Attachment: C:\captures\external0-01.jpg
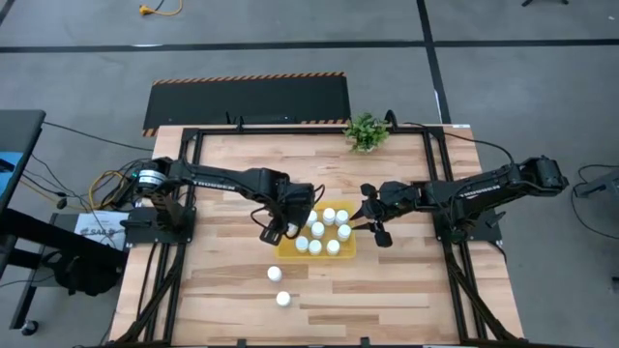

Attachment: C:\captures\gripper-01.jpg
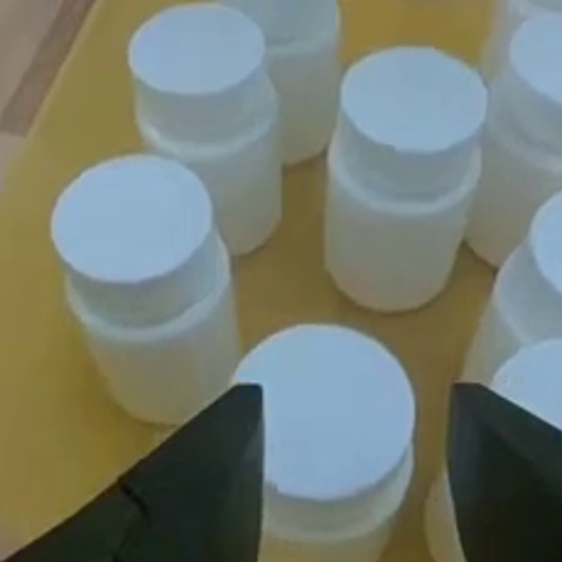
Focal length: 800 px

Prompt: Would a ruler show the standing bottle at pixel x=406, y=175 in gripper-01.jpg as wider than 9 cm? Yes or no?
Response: No.

